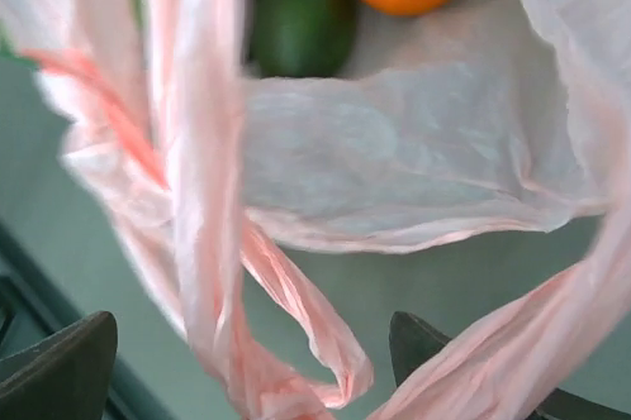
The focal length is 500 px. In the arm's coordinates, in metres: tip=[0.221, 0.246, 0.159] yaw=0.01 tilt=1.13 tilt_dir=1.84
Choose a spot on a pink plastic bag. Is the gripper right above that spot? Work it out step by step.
Pink plastic bag: at (488, 114)
Going straight down, the gripper lands at: (385, 335)
Error right in the picture: about 0.064 m
Error up in the picture: about 0.108 m
Picture right, in the arm's axes = (cos(yaw), sin(yaw)) = (cos(0.01), sin(0.01)) = (1.000, 0.010)
Picture up, in the arm's axes = (-sin(yaw), cos(yaw)) = (-0.010, 1.000)
Move = error right * picture right + error up * picture up = 0.064 * (1.000, 0.010) + 0.108 * (-0.010, 1.000) = (0.063, 0.109) m
New position = tip + move = (0.221, 0.246) + (0.063, 0.109) = (0.284, 0.355) m
Distance to move = sqrt(0.063^2 + 0.109^2) = 0.126 m
Lined up (within 0.02 m)? 0.126 >= 0.02, so no
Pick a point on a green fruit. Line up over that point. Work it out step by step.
Green fruit: at (305, 17)
Going straight down, the gripper lands at: (385, 335)
Error right in the picture: about -0.023 m
Error up in the picture: about 0.175 m
Picture right, in the arm's axes = (cos(yaw), sin(yaw)) = (cos(0.01), sin(0.01)) = (1.000, 0.010)
Picture up, in the arm's axes = (-sin(yaw), cos(yaw)) = (-0.010, 1.000)
Move = error right * picture right + error up * picture up = -0.023 * (1.000, 0.010) + 0.175 * (-0.010, 1.000) = (-0.025, 0.175) m
New position = tip + move = (0.221, 0.246) + (-0.025, 0.175) = (0.196, 0.421) m
Distance to move = sqrt((-0.025)^2 + 0.175^2) = 0.177 m
Lined up before the move (within 0.02 m)? 0.177 >= 0.02, so no
